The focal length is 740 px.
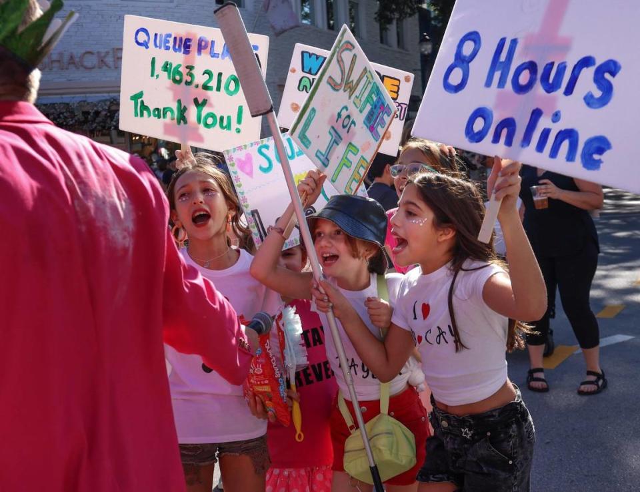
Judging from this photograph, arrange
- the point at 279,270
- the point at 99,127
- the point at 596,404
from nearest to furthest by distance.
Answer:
the point at 279,270 → the point at 596,404 → the point at 99,127

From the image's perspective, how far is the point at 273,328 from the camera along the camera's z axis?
3.25 m

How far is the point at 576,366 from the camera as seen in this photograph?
5824mm

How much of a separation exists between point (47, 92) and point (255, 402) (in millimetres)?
14962

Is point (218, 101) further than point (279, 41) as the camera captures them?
No

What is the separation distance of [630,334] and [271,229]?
14.6ft

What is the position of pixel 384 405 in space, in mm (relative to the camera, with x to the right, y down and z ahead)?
(255, 632, 2926)

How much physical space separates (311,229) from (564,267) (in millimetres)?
2689

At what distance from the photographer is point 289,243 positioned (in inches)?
136

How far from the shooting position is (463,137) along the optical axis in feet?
8.19

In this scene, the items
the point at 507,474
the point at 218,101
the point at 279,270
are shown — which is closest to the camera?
the point at 507,474

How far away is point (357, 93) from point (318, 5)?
60.3 feet

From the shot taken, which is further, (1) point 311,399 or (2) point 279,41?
(2) point 279,41

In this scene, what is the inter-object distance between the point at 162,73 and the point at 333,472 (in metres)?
2.39

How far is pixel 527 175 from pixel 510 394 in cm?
305

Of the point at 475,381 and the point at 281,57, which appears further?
the point at 281,57

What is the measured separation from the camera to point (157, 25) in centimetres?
418

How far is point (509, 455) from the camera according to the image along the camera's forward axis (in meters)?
2.56

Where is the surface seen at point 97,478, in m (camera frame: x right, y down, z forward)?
(-0.44, 0.46, 1.47)

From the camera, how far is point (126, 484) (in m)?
1.52

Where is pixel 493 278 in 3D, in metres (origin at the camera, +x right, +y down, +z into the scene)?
(0.61, 0.11, 2.58)

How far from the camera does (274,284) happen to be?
3100 mm

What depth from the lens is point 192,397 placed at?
9.78 ft
